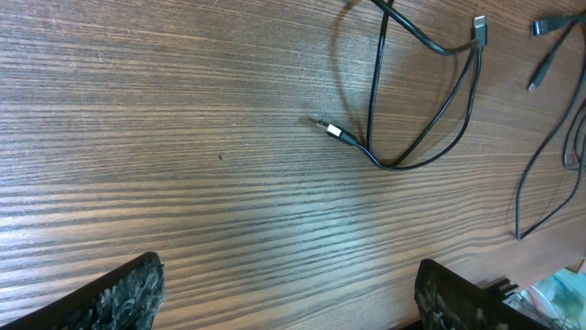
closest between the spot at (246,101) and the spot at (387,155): the spot at (246,101)
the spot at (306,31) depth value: 17 cm
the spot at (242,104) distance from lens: 17 cm
